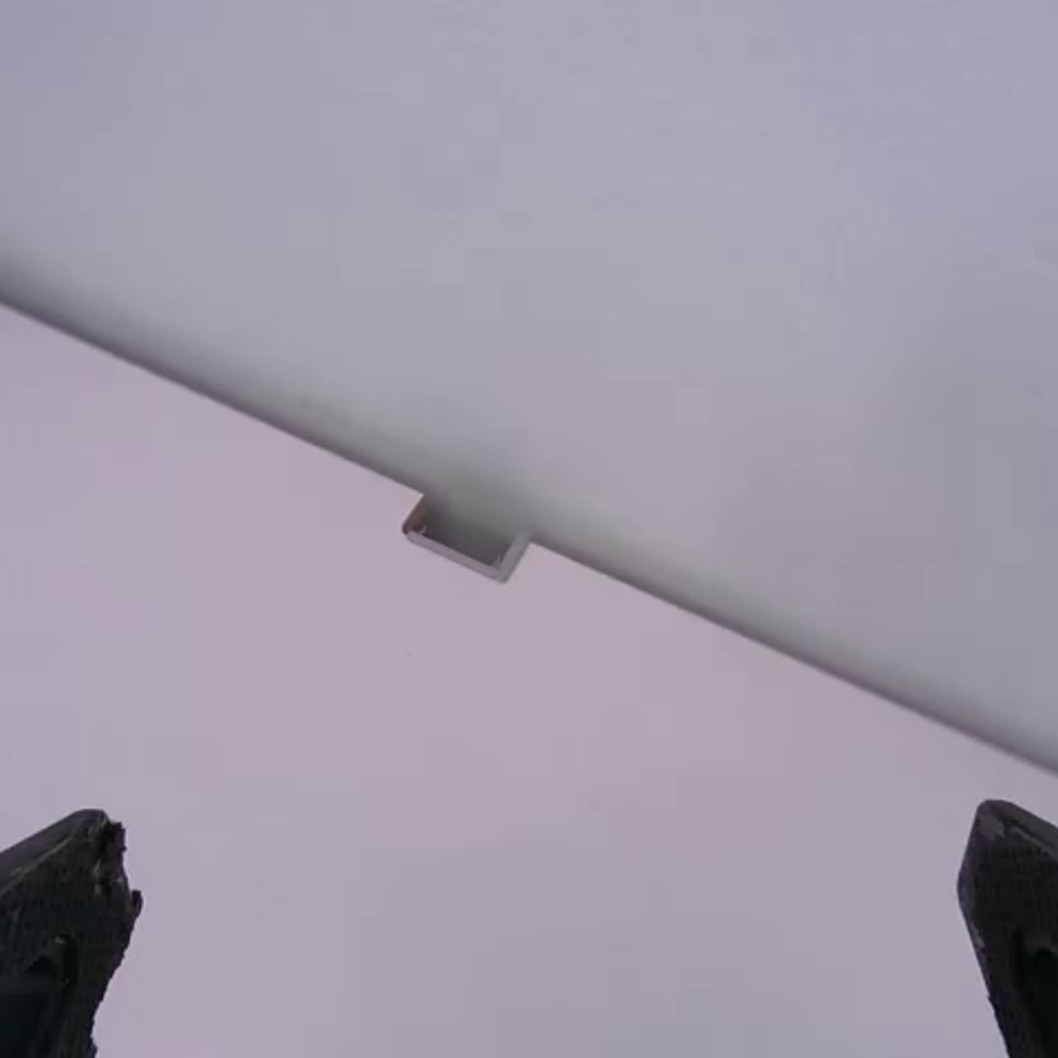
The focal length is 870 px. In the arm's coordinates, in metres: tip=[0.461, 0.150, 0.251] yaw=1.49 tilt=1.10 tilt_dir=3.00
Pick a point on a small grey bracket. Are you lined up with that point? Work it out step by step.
Small grey bracket: pixel (479, 549)
Where the gripper would land if lowered vertically: below the image
Error right in the image ~ -0.001 m
Error up in the image ~ 0.259 m
Image right, in the arm's axes = (cos(yaw), sin(yaw)) = (cos(1.49), sin(1.49)) = (0.081, 0.997)
Image up, in the arm's axes = (-sin(yaw), cos(yaw)) = (-0.997, 0.081)
Move = error right * image right + error up * image up = -0.001 * (0.081, 0.997) + 0.259 * (-0.997, 0.081) = (-0.258, 0.020) m
Target = tip + move = (0.461, 0.150) + (-0.258, 0.020) = (0.203, 0.170) m
Length of the move = sqrt((-0.258)**2 + 0.020**2) = 0.259 m
Lined up (within 0.02 m)? 0.259 >= 0.02, so no
